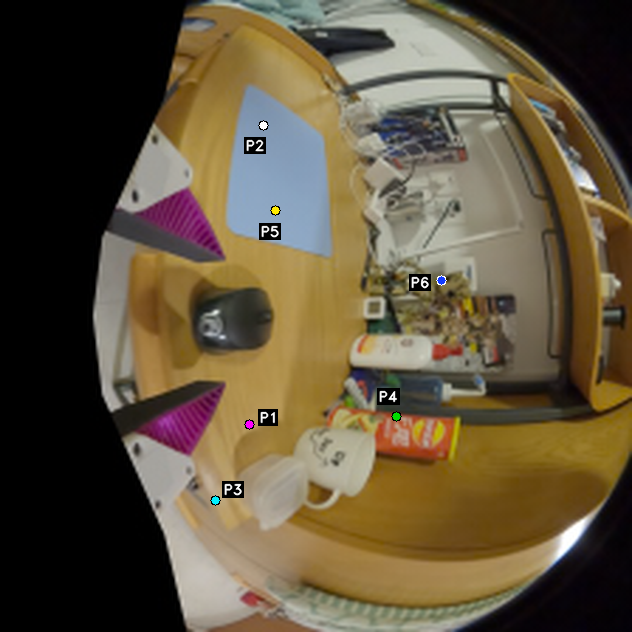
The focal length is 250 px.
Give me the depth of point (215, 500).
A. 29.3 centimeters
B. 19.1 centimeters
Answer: B
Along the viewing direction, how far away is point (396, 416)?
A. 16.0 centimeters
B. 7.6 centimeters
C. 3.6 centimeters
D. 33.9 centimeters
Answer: D
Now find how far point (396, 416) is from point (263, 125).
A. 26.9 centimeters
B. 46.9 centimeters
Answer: B
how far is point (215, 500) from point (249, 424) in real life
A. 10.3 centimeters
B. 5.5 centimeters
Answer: A
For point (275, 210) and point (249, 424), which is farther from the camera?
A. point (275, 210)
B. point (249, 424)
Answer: A
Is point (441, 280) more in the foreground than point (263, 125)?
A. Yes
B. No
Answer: B
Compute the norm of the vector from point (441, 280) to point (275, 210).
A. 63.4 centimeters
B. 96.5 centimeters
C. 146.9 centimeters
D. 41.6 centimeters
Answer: D
